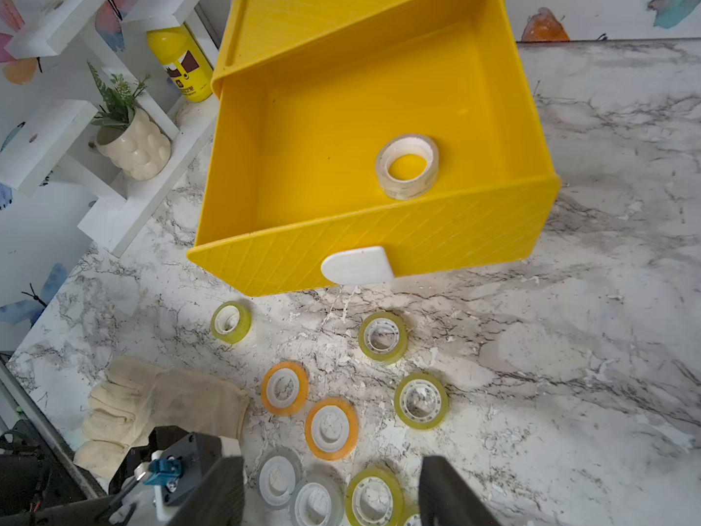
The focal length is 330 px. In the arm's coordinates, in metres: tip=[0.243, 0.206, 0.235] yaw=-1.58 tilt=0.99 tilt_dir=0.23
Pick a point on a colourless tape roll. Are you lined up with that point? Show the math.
Colourless tape roll: at (232, 316)
Going straight down, the gripper lands at: (414, 480)
Gap right in the image: about -0.210 m
Gap up in the image: about 0.174 m
Image right, in the arm's axes = (cos(yaw), sin(yaw)) = (cos(-1.58), sin(-1.58)) = (-0.009, -1.000)
Image up, in the arm's axes = (-sin(yaw), cos(yaw)) = (1.000, -0.009)
Move = gap right * image right + gap up * image up = -0.210 * (-0.009, -1.000) + 0.174 * (1.000, -0.009) = (0.176, 0.208) m
Goal = tip + move = (0.243, 0.206) + (0.176, 0.208) = (0.419, 0.414) m
Length of the move = sqrt(0.176^2 + 0.208^2) = 0.272 m
Lined up (within 0.02 m)? 0.272 >= 0.02, so no
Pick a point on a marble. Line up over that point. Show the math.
Marble: at (605, 353)
Going straight down, the gripper lands at: (414, 480)
Gap right in the image: about 0.166 m
Gap up in the image: about 0.089 m
Image right, in the arm's axes = (cos(yaw), sin(yaw)) = (cos(-1.58), sin(-1.58)) = (-0.009, -1.000)
Image up, in the arm's axes = (-sin(yaw), cos(yaw)) = (1.000, -0.009)
Move = gap right * image right + gap up * image up = 0.166 * (-0.009, -1.000) + 0.089 * (1.000, -0.009) = (0.088, -0.167) m
Goal = tip + move = (0.243, 0.206) + (0.088, -0.167) = (0.331, 0.039) m
Length of the move = sqrt(0.088^2 + (-0.167)^2) = 0.189 m
Lined up to begin with (within 0.02 m)? 0.189 >= 0.02, so no
